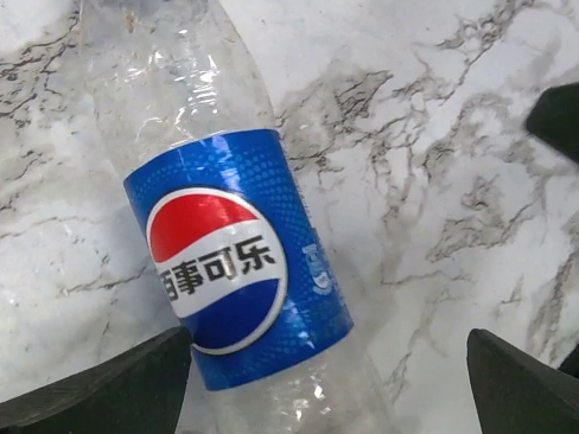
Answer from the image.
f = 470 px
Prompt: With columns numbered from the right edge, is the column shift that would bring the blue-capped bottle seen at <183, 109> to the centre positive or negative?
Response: negative

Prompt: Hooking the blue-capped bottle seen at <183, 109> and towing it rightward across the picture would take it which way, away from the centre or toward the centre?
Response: toward the centre

